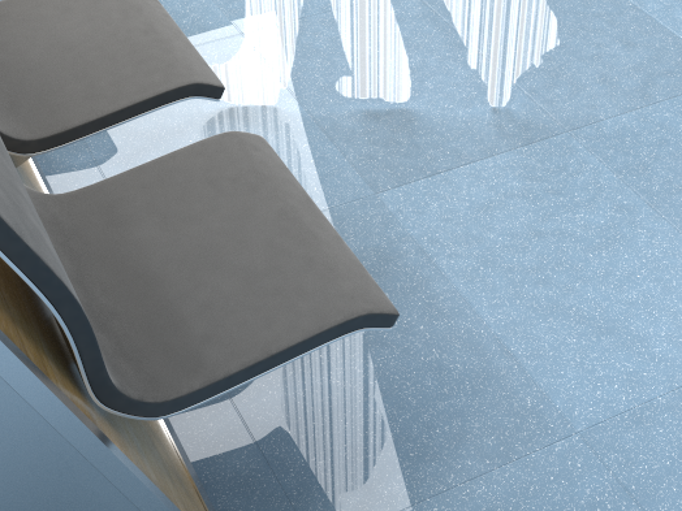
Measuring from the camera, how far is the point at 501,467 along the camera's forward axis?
1894 millimetres

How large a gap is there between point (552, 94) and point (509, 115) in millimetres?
141

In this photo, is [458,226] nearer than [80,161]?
Yes

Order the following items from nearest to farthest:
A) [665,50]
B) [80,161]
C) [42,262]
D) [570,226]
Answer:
[42,262] < [570,226] < [80,161] < [665,50]

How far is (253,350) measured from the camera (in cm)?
156

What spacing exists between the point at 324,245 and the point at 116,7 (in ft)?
2.66

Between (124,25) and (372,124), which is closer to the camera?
(124,25)

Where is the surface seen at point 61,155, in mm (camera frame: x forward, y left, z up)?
(2569, 612, 220)

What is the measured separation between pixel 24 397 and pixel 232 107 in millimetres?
1510

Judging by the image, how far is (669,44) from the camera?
2.88 m

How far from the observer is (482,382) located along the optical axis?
203cm

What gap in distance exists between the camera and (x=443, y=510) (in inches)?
72.2

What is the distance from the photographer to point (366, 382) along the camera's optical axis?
204 centimetres

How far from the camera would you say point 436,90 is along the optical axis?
8.99 feet

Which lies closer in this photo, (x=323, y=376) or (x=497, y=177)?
(x=323, y=376)

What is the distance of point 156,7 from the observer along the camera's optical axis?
227 centimetres

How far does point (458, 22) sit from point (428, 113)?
0.23 meters

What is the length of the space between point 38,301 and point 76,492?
278 millimetres

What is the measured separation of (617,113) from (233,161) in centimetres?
116

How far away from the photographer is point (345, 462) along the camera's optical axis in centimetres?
191

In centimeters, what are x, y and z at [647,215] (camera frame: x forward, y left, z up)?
(238, -64, 8)

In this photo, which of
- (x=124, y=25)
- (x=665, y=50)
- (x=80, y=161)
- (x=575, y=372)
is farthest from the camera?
(x=665, y=50)

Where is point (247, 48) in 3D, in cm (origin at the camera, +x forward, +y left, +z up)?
(260, 21, 46)
